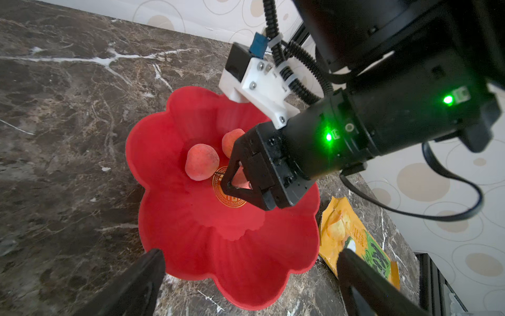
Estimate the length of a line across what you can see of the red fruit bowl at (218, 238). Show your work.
Physical size ≈ 21.2 cm
Edges: (148, 116), (288, 279)
Size in pixels = √((288 − 148)² + (279 − 116)²) = 215 px
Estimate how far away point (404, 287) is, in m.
0.377
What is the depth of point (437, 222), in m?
0.486
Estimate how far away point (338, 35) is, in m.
0.097
